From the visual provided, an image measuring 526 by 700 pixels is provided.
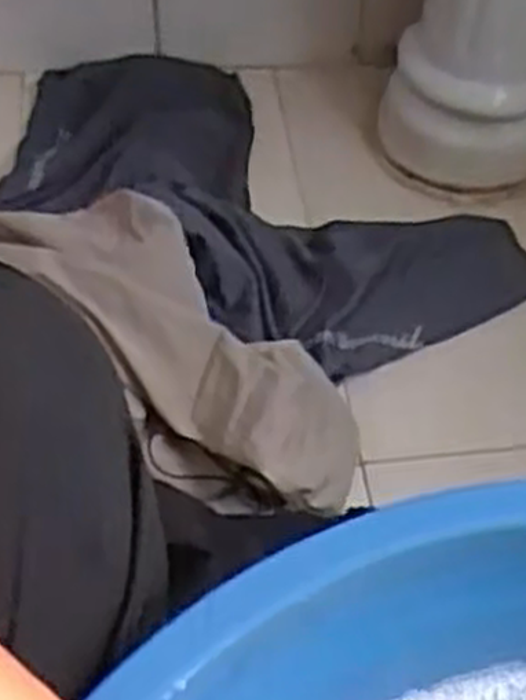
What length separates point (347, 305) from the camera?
3.480 feet

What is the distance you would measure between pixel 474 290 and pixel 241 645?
0.72 meters

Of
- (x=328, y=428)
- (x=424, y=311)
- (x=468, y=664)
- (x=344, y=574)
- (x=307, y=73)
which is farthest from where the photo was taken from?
(x=307, y=73)

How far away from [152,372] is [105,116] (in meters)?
0.38

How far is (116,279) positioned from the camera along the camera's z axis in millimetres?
992

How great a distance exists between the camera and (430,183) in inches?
48.04

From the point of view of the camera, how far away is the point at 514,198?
3.906 ft

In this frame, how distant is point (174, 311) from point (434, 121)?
0.40 meters

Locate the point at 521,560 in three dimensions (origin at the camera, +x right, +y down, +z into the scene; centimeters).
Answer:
(10.6, 8.6, 45.0)

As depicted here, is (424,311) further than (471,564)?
Yes

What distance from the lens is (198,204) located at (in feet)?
3.69

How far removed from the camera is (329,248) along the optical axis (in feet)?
3.52

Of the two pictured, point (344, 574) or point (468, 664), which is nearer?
point (344, 574)

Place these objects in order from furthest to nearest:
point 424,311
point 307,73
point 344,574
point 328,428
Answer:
point 307,73, point 424,311, point 328,428, point 344,574

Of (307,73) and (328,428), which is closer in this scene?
(328,428)

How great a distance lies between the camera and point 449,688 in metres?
0.47

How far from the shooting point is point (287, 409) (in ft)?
2.91

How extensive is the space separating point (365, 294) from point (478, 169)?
237 millimetres

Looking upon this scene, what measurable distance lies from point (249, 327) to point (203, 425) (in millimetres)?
165

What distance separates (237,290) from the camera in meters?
1.07

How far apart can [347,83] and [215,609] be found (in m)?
1.00

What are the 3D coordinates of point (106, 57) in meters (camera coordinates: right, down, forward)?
(-0.192, -0.363, 1.356)

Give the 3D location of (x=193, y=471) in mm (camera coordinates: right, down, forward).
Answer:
(-57, 100, 935)
